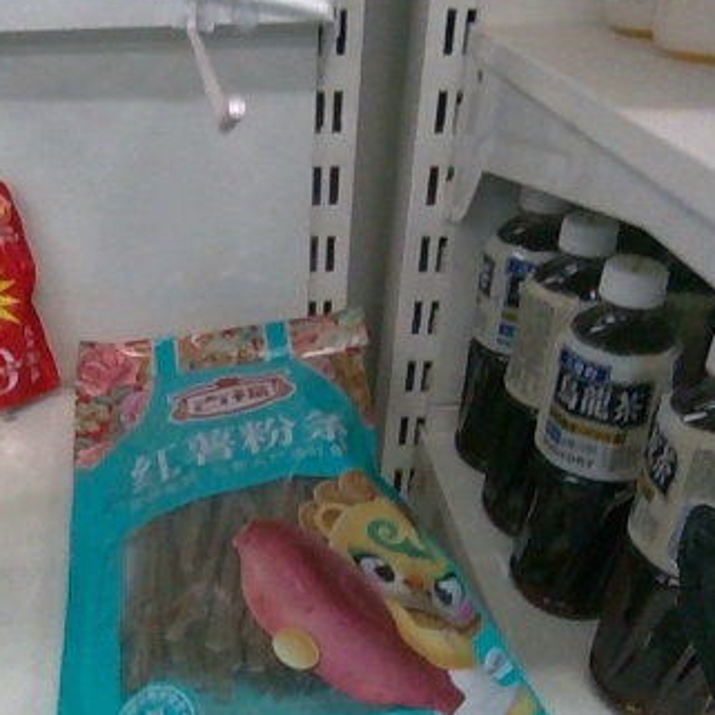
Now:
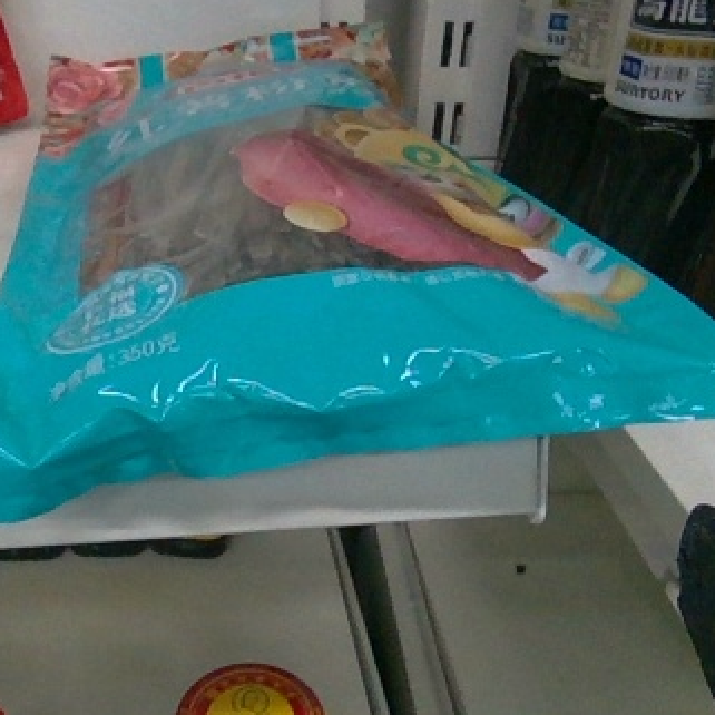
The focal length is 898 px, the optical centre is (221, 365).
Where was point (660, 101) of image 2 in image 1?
[575, 464]
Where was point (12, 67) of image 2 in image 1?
[46, 351]
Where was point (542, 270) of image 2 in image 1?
[461, 698]
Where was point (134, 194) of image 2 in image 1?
[158, 561]
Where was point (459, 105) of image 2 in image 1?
[428, 363]
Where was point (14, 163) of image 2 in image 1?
[52, 450]
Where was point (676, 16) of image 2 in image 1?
[584, 409]
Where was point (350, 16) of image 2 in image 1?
[334, 294]
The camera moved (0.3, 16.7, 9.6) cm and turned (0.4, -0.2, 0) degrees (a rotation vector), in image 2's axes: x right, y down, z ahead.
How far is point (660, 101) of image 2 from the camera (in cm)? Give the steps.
Same point in image 1: (575, 464)
Lens distortion: small
Without the rotation = (575, 464) rotated by (-0.4, 0.2, 0) degrees = (579, 470)
Shift in y = 470 - 101 = 369 px
Pixels from centre = 470 - 365 = 105 px
Depth = (focal length * move down - pixels from centre * move ahead) / shift = (898 * 16.7 - 105 * 9.6) / 369 = (14996.6 - 1008) / 369 = 13988.6 / 369 = 37.9 cm
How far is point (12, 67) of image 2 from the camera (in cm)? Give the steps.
Same point in image 1: (46, 351)
Lens distortion: small
Without the rotation = (46, 351) rotated by (-0.4, 0.2, 0) degrees = (49, 357)
Shift in y = 357 - 67 = 290 px
Pixels from centre = 357 - 365 = -8 px
Depth = (focal length * move down - pixels from centre * move ahead) / shift = (898 * 16.7 - (-8) * 9.6) / 290 = (14996.6 - (-76.8)) / 290 = 15073.4 / 290 = 52.0 cm
